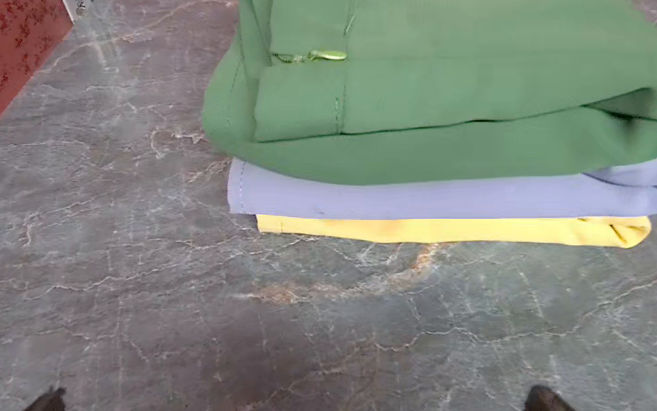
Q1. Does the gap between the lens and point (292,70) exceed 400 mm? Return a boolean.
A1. False

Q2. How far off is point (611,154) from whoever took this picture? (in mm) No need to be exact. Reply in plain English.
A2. I'd estimate 190 mm.

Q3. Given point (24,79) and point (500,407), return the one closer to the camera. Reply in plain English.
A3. Point (500,407) is nearer the lens.

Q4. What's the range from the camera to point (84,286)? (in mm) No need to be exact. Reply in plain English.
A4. It's roughly 238 mm from the lens.

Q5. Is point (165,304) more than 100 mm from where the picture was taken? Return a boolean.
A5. True

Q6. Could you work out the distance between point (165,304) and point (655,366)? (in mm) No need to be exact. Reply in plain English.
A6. ~222 mm

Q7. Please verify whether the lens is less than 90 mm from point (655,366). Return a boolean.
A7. False

